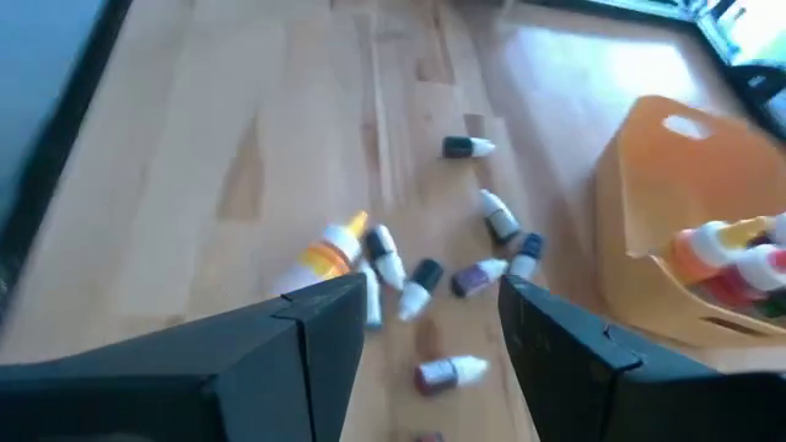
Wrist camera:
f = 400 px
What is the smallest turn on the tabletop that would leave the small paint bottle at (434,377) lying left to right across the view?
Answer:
About 13°.
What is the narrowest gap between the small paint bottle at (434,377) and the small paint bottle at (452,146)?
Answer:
About 0.175 m.
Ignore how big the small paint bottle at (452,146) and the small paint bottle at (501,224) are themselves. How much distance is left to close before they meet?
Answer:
About 0.041 m.
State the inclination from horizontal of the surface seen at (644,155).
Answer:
About 81°.
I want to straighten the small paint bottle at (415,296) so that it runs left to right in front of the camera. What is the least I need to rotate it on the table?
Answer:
About 62°.
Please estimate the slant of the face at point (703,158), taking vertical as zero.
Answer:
About 9°.
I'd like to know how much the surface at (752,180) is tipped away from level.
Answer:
About 78°.
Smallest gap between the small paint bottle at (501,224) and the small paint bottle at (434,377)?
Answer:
About 0.098 m.
